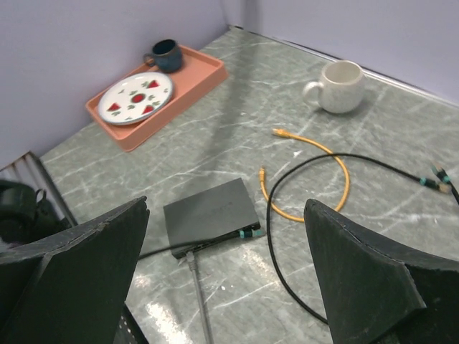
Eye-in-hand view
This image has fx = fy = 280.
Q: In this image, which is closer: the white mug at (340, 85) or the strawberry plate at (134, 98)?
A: The white mug
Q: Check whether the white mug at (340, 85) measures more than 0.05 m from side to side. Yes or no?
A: Yes
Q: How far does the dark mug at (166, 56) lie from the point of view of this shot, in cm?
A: Approximately 76.7 cm
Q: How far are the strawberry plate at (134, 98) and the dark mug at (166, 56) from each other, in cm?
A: Approximately 14.4 cm
